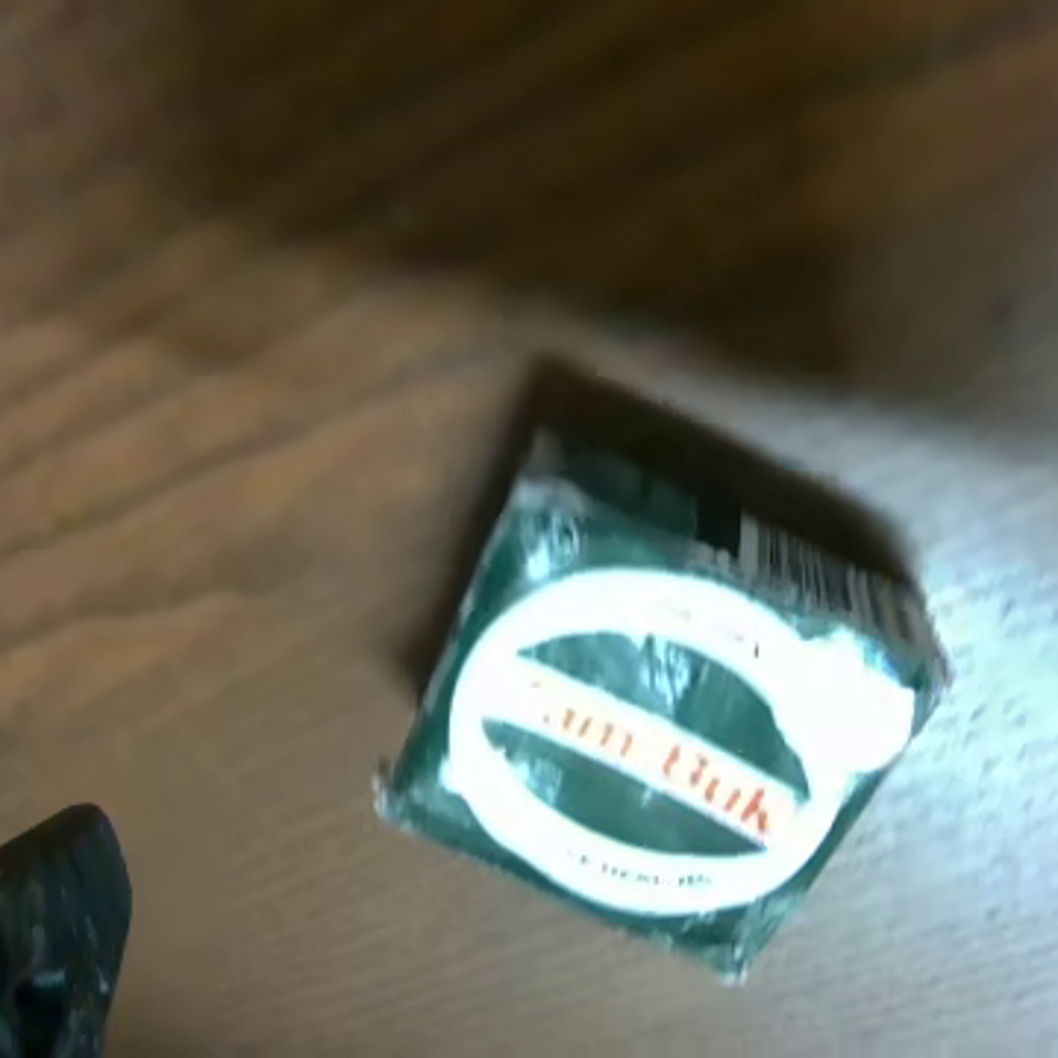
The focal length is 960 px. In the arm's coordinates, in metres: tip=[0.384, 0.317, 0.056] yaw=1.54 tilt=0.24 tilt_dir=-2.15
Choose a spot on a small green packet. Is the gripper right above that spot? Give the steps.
Small green packet: pixel (656, 721)
Going straight down, the gripper lands at: (644, 704)
Offset right in the picture: about 0.001 m
Offset up in the picture: about -0.002 m
Picture right, in the arm's axes = (cos(yaw), sin(yaw)) = (cos(1.54), sin(1.54)) = (0.031, 1.000)
Picture up, in the arm's axes = (-sin(yaw), cos(yaw)) = (-1.000, 0.031)
Move = offset right * picture right + offset up * picture up = 0.001 * (0.031, 1.000) + (-0.002) * (-1.000, 0.031) = (0.002, 0.001) m
Goal = tip + move = (0.384, 0.317) + (0.002, 0.001) = (0.386, 0.318) m
Distance to move = sqrt(0.002^2 + 0.001^2) = 0.002 m
Lined up (within 0.02 m)? 0.002 < 0.02, so yes
